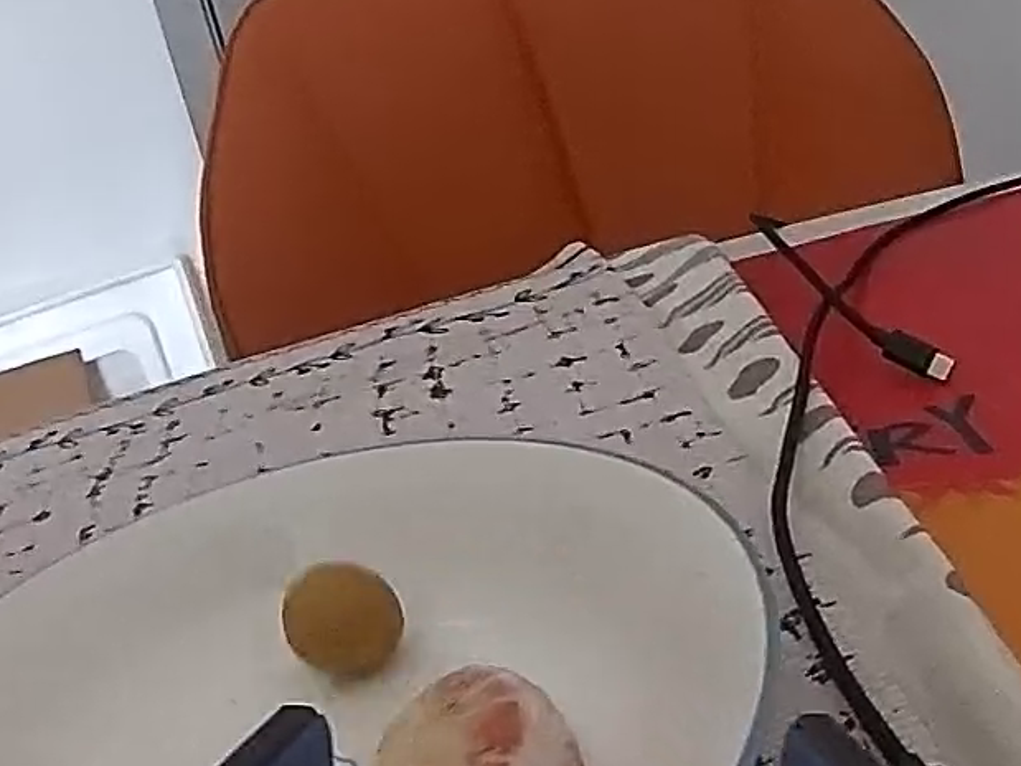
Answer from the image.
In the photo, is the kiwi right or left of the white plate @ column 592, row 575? Left
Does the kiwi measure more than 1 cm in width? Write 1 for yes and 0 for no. 1
